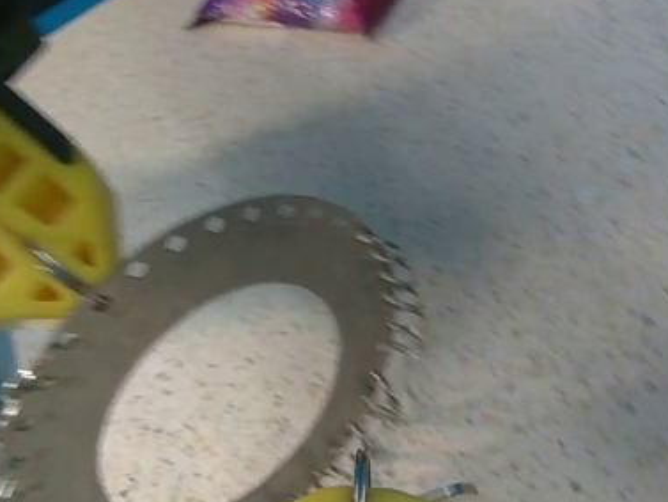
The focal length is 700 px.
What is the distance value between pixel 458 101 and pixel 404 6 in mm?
109

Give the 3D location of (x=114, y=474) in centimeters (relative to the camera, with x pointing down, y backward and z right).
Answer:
(10.2, -31.5, -10.0)

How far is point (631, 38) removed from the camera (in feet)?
1.221

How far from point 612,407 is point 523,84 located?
0.633 ft

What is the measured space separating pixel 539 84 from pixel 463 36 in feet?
0.226

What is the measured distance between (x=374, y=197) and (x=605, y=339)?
0.460 feet

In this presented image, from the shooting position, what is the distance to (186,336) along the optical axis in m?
0.350

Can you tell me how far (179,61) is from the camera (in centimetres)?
51.2

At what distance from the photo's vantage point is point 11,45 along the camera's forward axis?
0.665 feet

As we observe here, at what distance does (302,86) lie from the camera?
17.51 inches

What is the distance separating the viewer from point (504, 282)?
0.306 metres

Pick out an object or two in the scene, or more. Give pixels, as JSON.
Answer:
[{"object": "keyring", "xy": [254, 243]}]

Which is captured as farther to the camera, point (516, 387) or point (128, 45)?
point (128, 45)

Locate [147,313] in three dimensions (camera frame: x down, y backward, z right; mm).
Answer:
(15, -169, -45)

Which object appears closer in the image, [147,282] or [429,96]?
[147,282]

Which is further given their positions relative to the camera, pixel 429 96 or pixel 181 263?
pixel 429 96

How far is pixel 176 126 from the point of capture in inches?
18.25

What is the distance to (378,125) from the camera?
39.8 cm
